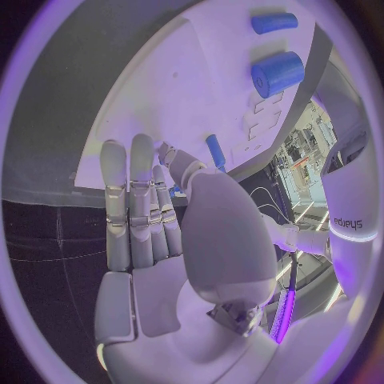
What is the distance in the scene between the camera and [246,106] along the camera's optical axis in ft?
0.43

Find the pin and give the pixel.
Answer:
(216, 153)

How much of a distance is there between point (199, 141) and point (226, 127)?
0.166ft

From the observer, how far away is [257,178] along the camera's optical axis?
720mm

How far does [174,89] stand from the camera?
88mm

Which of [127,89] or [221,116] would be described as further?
[221,116]

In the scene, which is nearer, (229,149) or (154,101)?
(154,101)

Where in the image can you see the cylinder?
(277, 74)

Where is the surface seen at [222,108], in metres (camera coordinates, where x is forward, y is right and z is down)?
(0.125, 0.045, -0.090)

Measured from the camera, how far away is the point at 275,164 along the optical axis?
25.31 inches

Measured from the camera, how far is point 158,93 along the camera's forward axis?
0.09 m

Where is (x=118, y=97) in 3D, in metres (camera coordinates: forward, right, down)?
(0.072, -0.064, -0.069)

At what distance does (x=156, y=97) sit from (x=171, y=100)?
0.051 ft

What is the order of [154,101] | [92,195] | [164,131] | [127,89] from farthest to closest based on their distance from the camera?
[92,195] → [164,131] → [154,101] → [127,89]

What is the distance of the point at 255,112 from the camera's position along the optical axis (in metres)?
0.13

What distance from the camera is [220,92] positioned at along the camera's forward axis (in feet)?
0.34

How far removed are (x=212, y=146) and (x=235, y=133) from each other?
72 mm

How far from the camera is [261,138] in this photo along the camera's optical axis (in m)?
0.23
